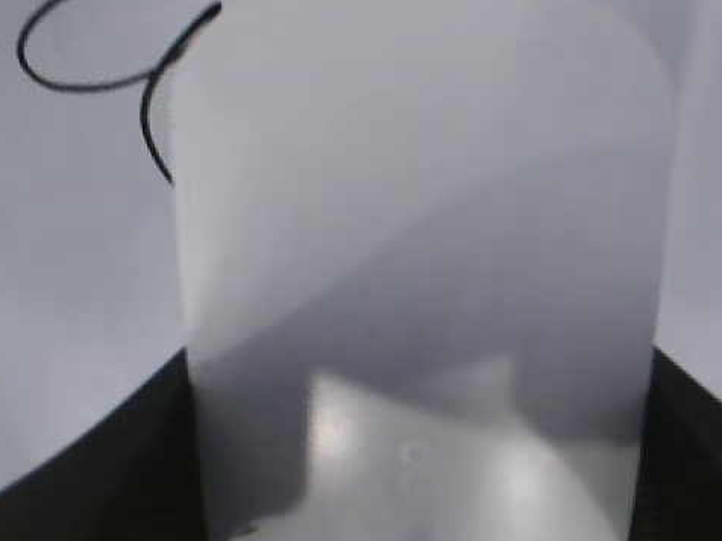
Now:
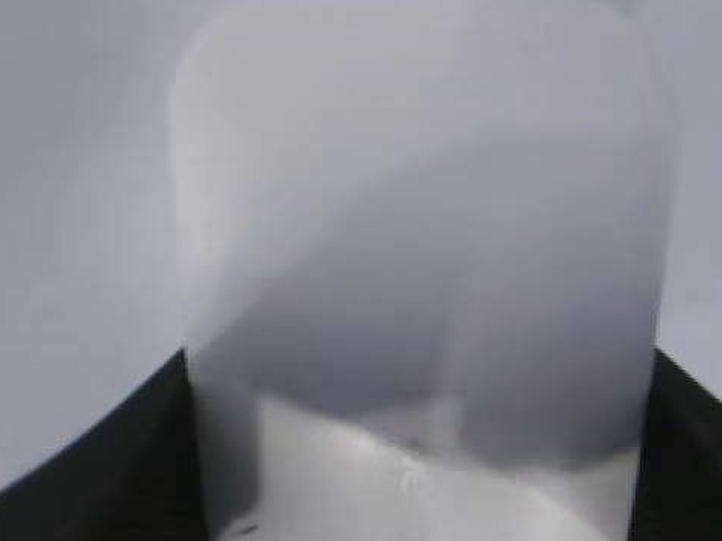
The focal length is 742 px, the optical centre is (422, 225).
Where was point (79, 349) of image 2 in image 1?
[133, 139]
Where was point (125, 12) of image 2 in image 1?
out of view
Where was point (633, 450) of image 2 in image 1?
on the gripper
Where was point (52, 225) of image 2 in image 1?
[120, 6]
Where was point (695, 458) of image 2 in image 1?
on the gripper
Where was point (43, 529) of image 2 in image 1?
on the gripper
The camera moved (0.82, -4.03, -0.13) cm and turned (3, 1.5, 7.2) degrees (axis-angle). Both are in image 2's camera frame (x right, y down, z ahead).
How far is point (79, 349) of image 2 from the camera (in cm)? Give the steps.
Match in image 1: (133, 139)
Lens distortion: small
Corrected for the turn = (133, 139) rotated by (-3, -1.5, -7.2) degrees = (105, 216)
Shift in y = 216 - 349 = -133 px
Pixels from centre = 216 - 225 = -9 px
Depth = (focal length × move down - pixels from centre × move ahead) / shift = (742 × (-4.03) - (-9) × (-0.13)) / (-133) = (-2990.26 - 1.17) / (-133) = -2991.43 / (-133) = 22.5 cm
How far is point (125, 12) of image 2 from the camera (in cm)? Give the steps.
Match in image 1: out of view, so can't triangulate
Depth ≈ 20.6 cm
